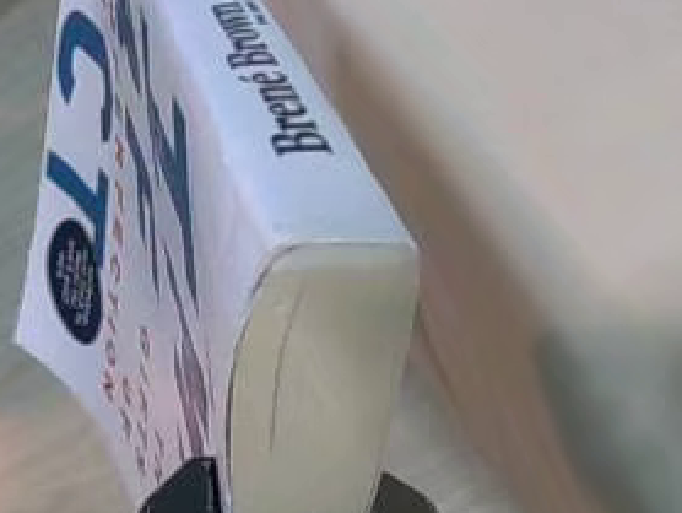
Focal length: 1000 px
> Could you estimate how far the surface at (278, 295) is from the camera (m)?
0.073 metres
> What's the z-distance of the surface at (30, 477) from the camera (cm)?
87.9 centimetres
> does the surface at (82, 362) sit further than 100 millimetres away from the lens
yes
